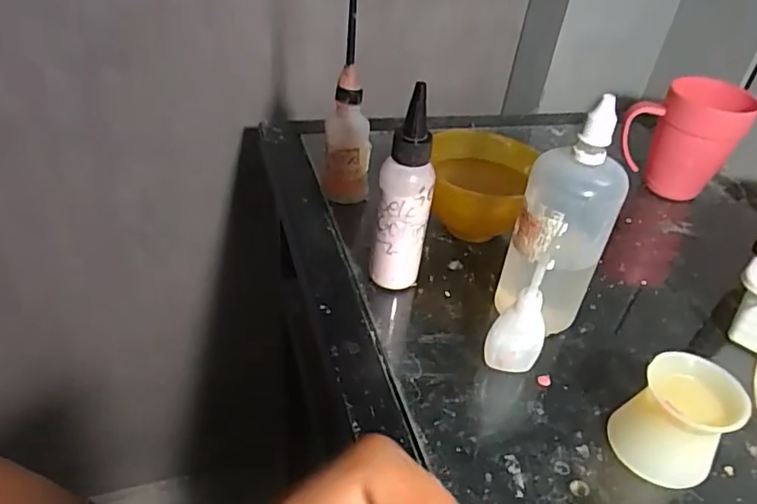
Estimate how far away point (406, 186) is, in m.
0.384
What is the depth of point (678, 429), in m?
0.312
